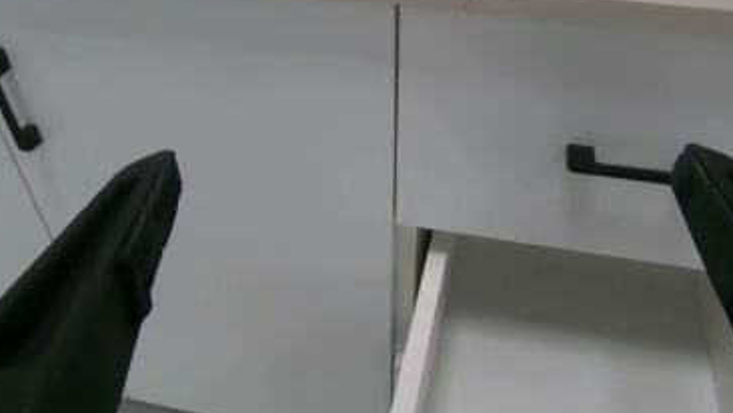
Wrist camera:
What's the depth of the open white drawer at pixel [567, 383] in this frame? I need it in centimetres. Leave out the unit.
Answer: 67.6
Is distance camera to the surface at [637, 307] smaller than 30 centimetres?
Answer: no
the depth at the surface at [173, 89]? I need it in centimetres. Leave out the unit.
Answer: 55.7
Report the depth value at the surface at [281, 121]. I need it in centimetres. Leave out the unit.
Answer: 55.3
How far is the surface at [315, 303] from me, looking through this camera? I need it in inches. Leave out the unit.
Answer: 27.5
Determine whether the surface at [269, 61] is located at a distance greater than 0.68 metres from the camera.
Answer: no
